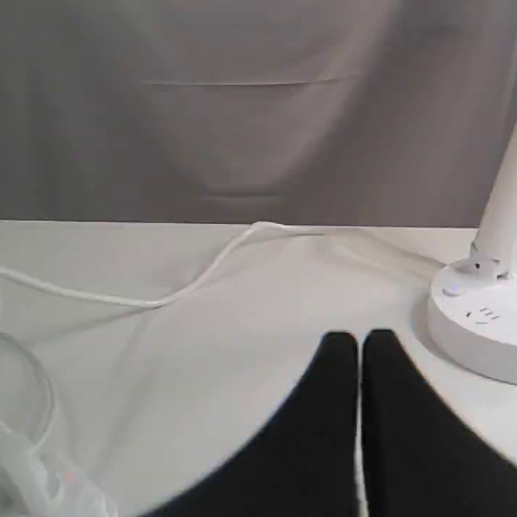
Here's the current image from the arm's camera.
sideways alignment to the plug block at (24, 467)	left 154 mm
TCP approach distance the plug block at (24, 467)	147 mm
